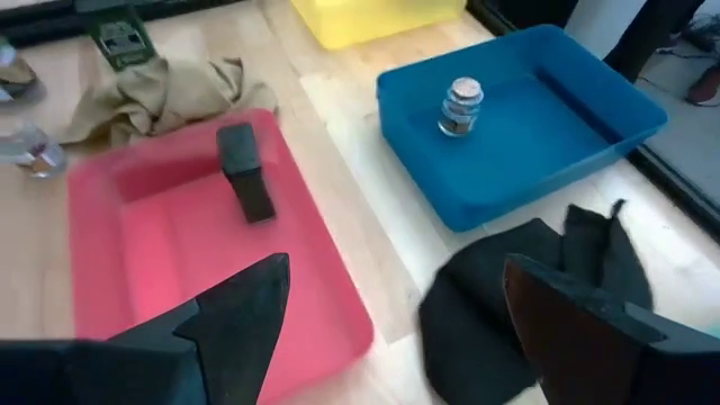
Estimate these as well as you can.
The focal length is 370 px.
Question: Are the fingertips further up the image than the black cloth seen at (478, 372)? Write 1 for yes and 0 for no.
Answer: 1

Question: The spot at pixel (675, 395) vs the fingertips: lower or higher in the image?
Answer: lower

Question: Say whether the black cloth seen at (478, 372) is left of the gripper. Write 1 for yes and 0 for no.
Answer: 0

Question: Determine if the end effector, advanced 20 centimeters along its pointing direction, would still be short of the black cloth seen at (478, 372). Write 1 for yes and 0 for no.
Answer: 0

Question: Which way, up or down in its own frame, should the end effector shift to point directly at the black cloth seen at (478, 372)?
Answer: down

